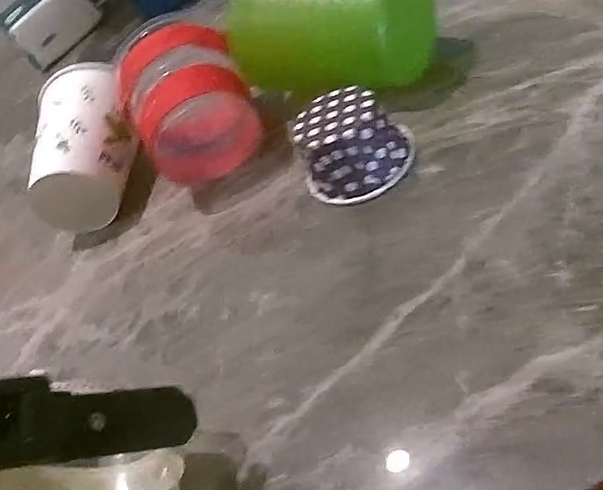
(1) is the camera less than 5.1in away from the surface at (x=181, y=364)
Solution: no
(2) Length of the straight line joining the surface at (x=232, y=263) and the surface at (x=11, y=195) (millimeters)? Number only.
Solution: 273
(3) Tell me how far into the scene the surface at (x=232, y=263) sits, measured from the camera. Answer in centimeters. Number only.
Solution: 29.0
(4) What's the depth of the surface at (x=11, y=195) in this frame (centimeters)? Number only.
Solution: 47.7
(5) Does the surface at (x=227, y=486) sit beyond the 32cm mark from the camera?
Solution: no
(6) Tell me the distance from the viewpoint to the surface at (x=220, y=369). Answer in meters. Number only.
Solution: 0.253
